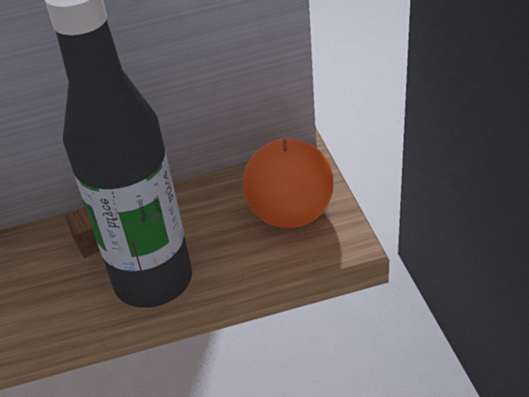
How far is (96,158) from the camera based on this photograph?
0.447 metres

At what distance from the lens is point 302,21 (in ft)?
1.899

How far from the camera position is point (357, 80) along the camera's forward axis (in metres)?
2.037

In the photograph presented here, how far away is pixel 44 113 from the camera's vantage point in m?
0.559

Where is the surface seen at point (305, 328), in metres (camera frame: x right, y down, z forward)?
(0.078, 0.250, 1.446)

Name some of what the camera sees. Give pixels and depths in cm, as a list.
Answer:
- bottle [119, 162]: 45.0 cm

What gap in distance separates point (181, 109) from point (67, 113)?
15.7 cm

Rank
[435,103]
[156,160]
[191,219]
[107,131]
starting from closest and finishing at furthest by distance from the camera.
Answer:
[107,131], [156,160], [191,219], [435,103]

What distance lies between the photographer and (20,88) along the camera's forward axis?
21.27 inches

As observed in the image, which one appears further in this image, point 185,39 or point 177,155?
point 177,155

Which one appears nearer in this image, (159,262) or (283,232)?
(159,262)

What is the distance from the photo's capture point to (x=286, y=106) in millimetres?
626

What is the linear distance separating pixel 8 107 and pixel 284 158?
20.4cm

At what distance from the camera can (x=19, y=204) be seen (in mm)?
604

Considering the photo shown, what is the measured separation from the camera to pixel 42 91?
0.547m

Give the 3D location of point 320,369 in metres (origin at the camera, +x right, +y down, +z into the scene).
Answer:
(0.102, 0.312, 1.376)

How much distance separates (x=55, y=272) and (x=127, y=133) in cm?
17.8

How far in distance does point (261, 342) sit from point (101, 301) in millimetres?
911
